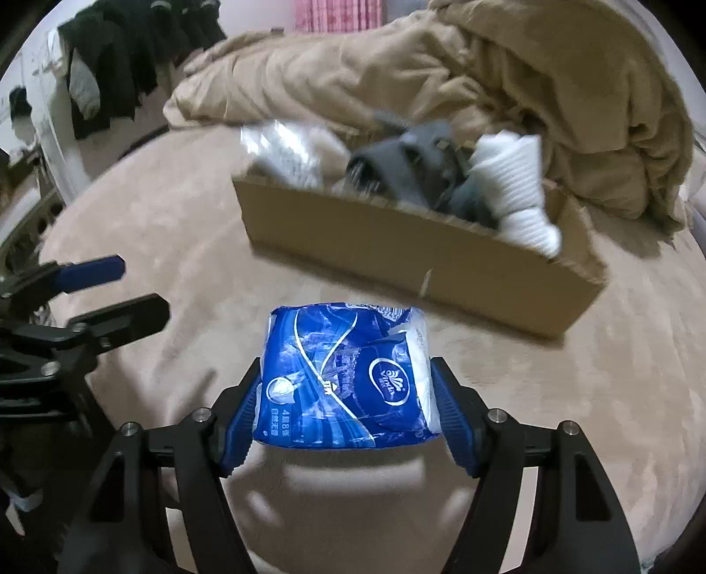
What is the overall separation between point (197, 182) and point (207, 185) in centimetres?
3.1

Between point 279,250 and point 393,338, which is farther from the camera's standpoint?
point 279,250

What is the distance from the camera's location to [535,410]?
12.7cm

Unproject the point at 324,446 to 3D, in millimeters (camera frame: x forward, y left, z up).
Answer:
(82, 8, -54)

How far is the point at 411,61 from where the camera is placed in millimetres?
258

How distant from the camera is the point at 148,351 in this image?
16.0 cm

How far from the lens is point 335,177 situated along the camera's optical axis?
18.0 centimetres

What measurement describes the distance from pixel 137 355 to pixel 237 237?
13.2 centimetres

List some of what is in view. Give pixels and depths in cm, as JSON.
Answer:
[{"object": "cardboard box", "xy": [397, 247], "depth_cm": 15.4}]

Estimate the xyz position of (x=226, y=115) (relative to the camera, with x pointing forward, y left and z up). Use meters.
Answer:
(0.463, 0.268, 0.381)

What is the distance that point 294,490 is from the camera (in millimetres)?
114

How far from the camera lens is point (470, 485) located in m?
0.11

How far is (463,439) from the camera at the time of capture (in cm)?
6.9

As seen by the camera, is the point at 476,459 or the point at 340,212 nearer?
the point at 476,459

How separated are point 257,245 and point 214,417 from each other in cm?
16.5

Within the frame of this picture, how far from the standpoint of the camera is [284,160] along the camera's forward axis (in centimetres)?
16.8

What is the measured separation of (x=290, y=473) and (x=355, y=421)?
7.2cm

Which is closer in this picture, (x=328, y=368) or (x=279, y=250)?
(x=328, y=368)
